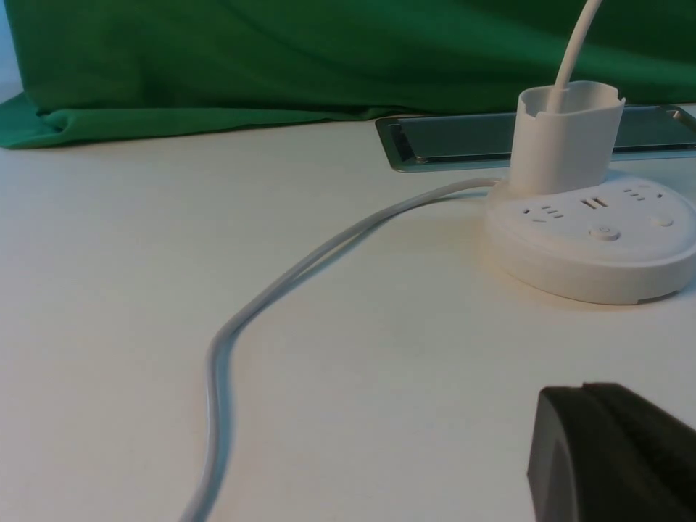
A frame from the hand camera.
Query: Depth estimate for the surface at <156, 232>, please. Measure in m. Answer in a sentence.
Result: The surface at <156, 232> appears at a camera distance of 0.473 meters.
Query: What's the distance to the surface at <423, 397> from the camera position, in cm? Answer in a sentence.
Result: Relative to the camera, the surface at <423, 397> sits at a depth of 33.0 centimeters.
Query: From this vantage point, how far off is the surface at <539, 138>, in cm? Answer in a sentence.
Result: From the viewpoint of this photo, the surface at <539, 138> is 41.8 centimeters away.
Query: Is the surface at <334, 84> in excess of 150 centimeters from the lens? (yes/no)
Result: No
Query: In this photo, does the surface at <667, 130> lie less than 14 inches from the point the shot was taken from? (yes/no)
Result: No
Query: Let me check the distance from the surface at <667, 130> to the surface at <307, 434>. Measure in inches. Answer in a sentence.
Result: The actual distance between the surface at <667, 130> and the surface at <307, 434> is close to 18.2 inches.
